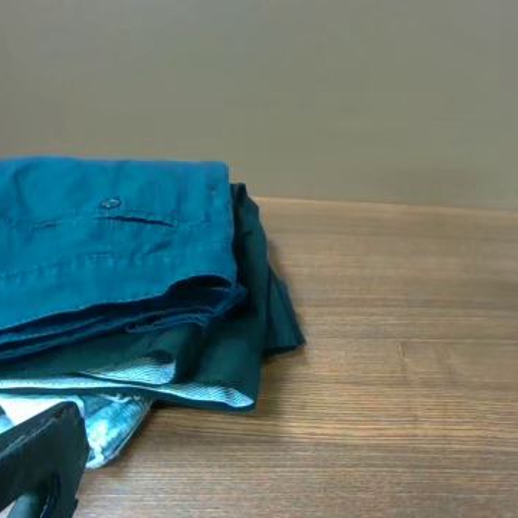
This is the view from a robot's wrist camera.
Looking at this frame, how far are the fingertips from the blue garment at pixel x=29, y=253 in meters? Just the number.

0.275

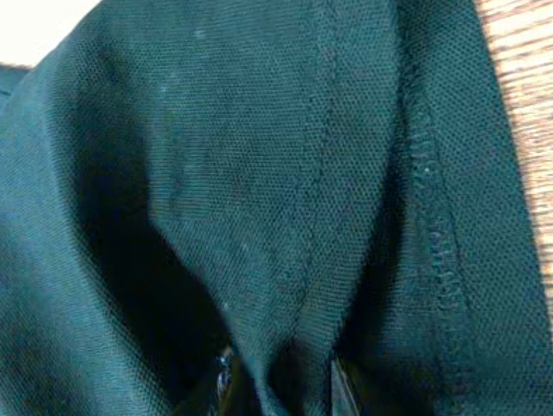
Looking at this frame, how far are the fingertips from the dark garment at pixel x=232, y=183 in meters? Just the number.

0.045

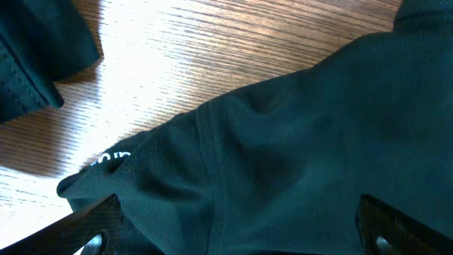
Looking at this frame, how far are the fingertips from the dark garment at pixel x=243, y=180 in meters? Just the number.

0.034

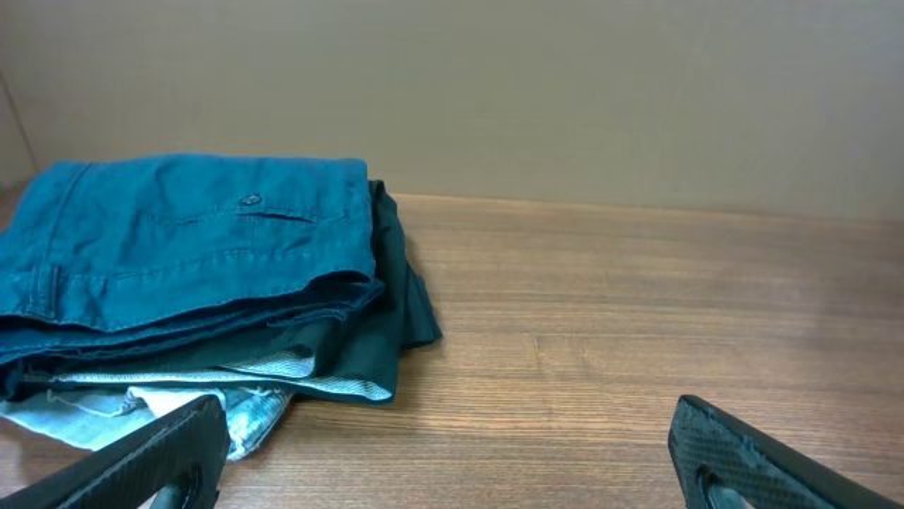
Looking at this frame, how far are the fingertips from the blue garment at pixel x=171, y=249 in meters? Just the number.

0.276

